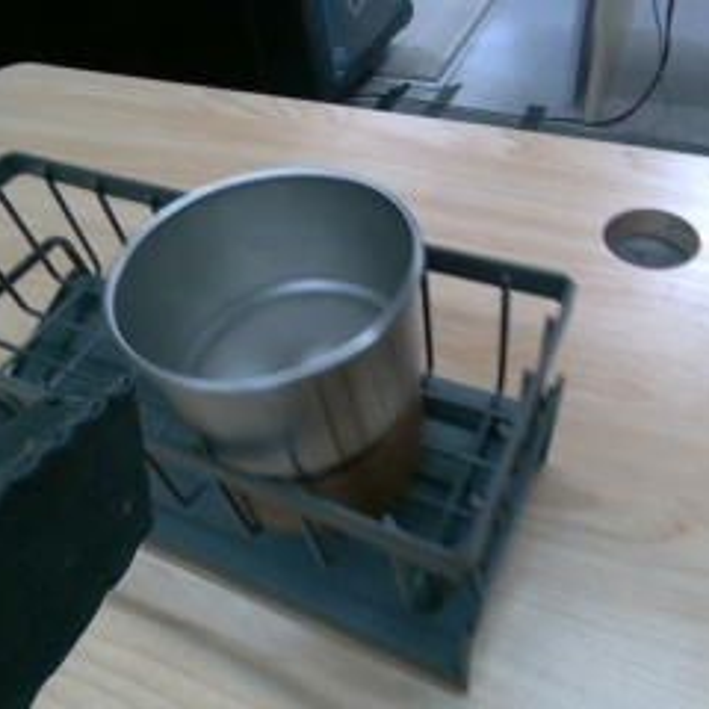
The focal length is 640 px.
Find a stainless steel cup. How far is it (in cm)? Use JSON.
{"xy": [261, 305], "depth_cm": 20.5}
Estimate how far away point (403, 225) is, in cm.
17.0
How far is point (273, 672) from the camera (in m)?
0.219
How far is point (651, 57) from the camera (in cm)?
178.9
